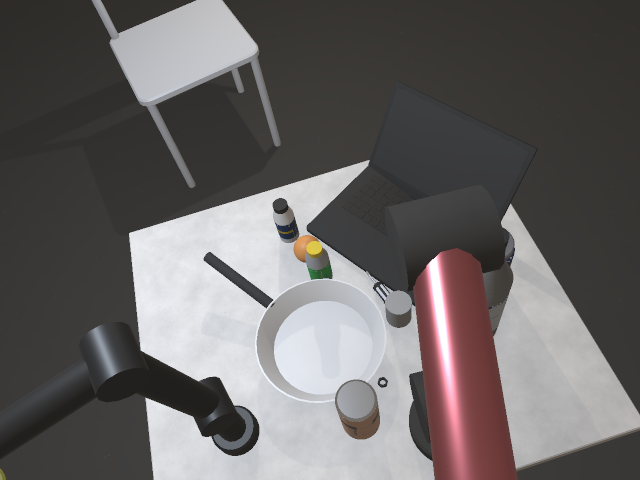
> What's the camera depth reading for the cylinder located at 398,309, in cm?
That's 99.8 centimetres.
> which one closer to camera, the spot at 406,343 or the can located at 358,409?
The can located at 358,409 sits closer.
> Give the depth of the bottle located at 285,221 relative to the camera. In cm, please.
About 111.2 centimetres.
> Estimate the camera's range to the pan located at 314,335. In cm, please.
Its depth is about 105.1 centimetres.
